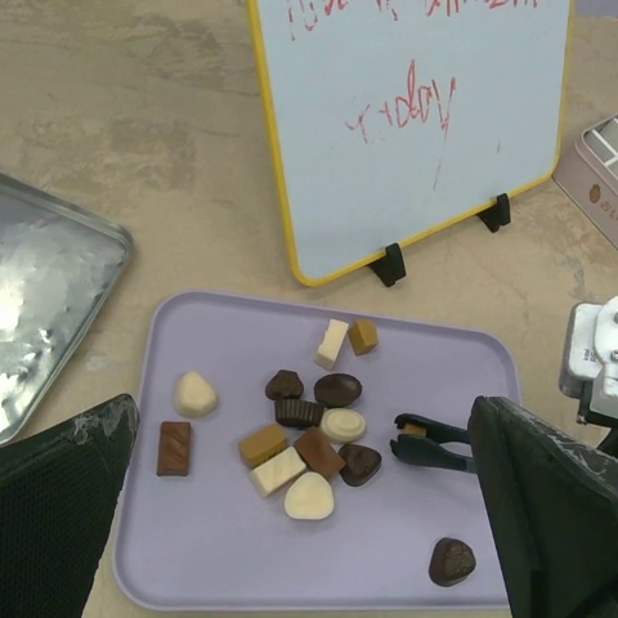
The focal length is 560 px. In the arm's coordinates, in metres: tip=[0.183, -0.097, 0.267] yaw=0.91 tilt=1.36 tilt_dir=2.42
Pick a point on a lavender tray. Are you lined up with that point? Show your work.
Lavender tray: at (213, 554)
Spot straight below the gripper: (220, 537)
Gap right in the image ~ -0.003 m
Gap up in the image ~ -0.010 m
Image right, in the arm's axes = (cos(yaw), sin(yaw)) = (cos(0.91), sin(0.91)) = (0.614, 0.790)
Image up, in the arm's axes = (-sin(yaw), cos(yaw)) = (-0.790, 0.614)
Move = gap right * image right + gap up * image up = -0.003 * (0.614, 0.790) + (-0.010) * (-0.790, 0.614) = (0.006, -0.009) m
Target = tip + move = (0.183, -0.097) + (0.006, -0.009) = (0.189, -0.106) m
Length of the move = sqrt(0.006**2 + (-0.009)**2) = 0.011 m
Lined up (within 0.02 m)? 0.011 < 0.02, so yes
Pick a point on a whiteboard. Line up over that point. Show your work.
Whiteboard: at (413, 84)
Spot straight below the gripper: (220, 537)
Gap right in the image ~ 0.102 m
Gap up in the image ~ 0.319 m
Image right, in the arm's axes = (cos(yaw), sin(yaw)) = (cos(0.91), sin(0.91)) = (0.614, 0.790)
Image up, in the arm's axes = (-sin(yaw), cos(yaw)) = (-0.790, 0.614)
Move = gap right * image right + gap up * image up = 0.102 * (0.614, 0.790) + 0.319 * (-0.790, 0.614) = (-0.189, 0.276) m
Target = tip + move = (0.183, -0.097) + (-0.189, 0.276) = (-0.006, 0.179) m
Length of the move = sqrt((-0.189)**2 + 0.276**2) = 0.335 m
Lined up to begin with (within 0.02 m)? 0.335 >= 0.02, so no
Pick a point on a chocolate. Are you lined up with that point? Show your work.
Chocolate: at (337, 389)
Spot straight below the gripper: (220, 537)
Gap right in the image ~ 0.074 m
Gap up in the image ~ 0.104 m
Image right, in the arm's axes = (cos(yaw), sin(yaw)) = (cos(0.91), sin(0.91)) = (0.614, 0.790)
Image up, in the arm's axes = (-sin(yaw), cos(yaw)) = (-0.790, 0.614)
Move = gap right * image right + gap up * image up = 0.074 * (0.614, 0.790) + 0.104 * (-0.790, 0.614) = (-0.037, 0.122) m
Target = tip + move = (0.183, -0.097) + (-0.037, 0.122) = (0.146, 0.025) m
Length of the move = sqrt((-0.037)**2 + 0.122**2) = 0.127 m
Lined up (within 0.02 m)? 0.127 >= 0.02, so no
